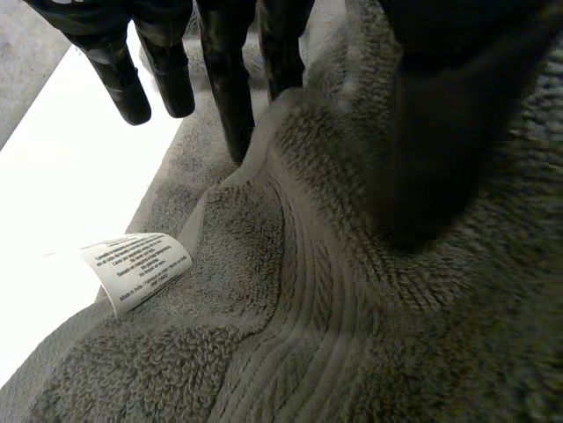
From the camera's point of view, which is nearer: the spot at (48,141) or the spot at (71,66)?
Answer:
The spot at (48,141).
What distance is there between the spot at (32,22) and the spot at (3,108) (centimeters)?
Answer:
15.4 centimetres.
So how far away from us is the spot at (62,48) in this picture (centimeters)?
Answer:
59.2 centimetres.
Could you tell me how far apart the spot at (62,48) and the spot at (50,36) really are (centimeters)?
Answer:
2.3 centimetres.
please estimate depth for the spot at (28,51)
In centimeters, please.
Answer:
55.1 centimetres.
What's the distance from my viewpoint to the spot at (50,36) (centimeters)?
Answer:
57.7 centimetres.
